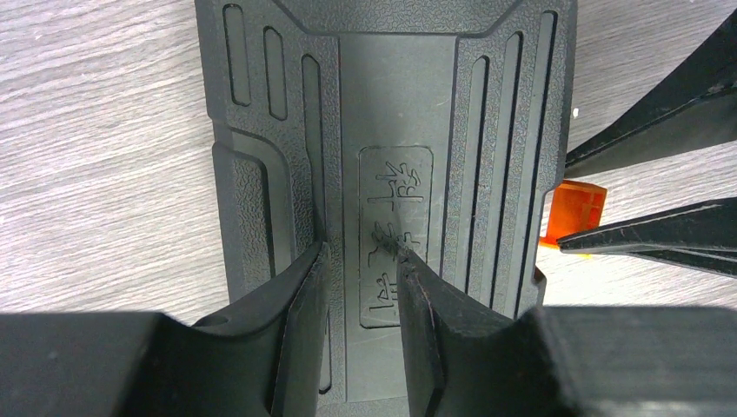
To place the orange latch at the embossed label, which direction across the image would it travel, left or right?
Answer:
Left
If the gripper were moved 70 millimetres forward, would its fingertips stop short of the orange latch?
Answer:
No
